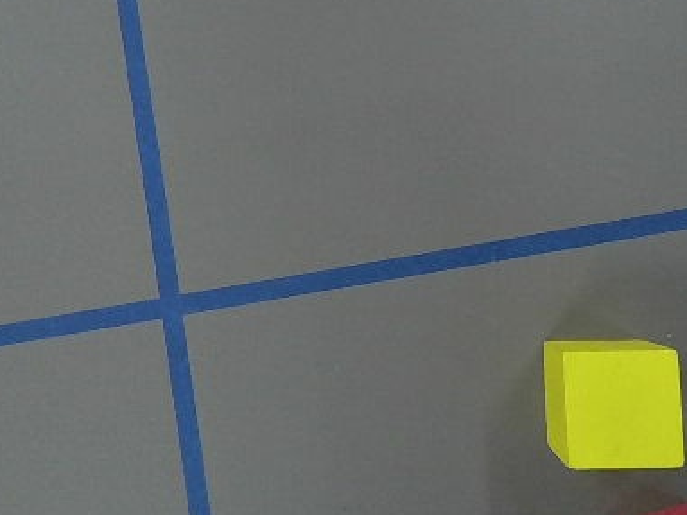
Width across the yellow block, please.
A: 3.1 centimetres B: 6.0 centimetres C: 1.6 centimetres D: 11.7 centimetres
B
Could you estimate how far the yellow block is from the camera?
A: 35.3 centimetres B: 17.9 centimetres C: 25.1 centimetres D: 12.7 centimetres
A
